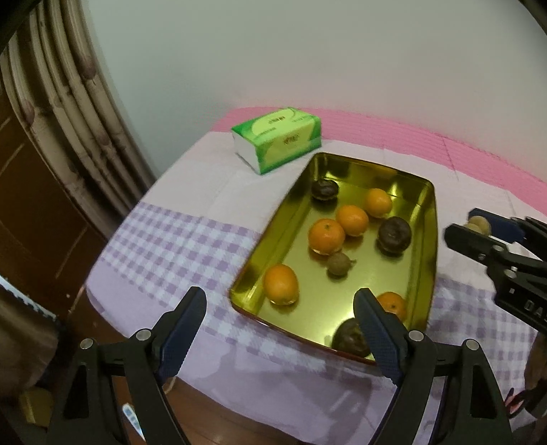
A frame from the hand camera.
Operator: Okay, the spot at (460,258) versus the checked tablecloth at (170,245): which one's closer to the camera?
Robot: The spot at (460,258)
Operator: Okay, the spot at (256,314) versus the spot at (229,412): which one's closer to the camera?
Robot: The spot at (256,314)
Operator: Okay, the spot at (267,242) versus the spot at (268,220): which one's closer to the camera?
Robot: The spot at (267,242)
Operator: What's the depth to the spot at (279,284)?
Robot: ~202 mm
